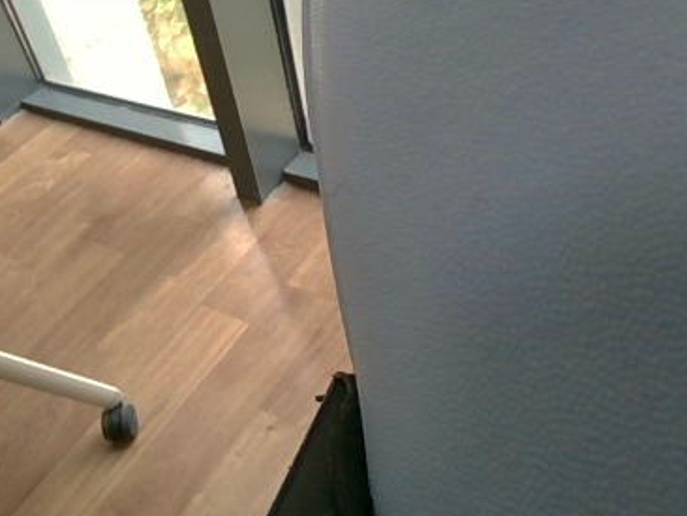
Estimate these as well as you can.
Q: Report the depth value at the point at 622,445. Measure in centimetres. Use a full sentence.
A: Relative to the camera, the point at 622,445 sits at a depth of 6 cm.
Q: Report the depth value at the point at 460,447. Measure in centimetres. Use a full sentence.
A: Relative to the camera, the point at 460,447 sits at a depth of 7 cm.
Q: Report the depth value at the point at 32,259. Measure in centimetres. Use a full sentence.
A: Relative to the camera, the point at 32,259 sits at a depth of 125 cm.
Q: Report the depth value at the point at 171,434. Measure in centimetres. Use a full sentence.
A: Relative to the camera, the point at 171,434 sits at a depth of 94 cm.
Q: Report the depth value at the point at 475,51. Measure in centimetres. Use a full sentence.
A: Relative to the camera, the point at 475,51 sits at a depth of 7 cm.
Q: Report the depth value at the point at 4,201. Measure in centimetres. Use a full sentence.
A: Relative to the camera, the point at 4,201 sits at a depth of 140 cm.
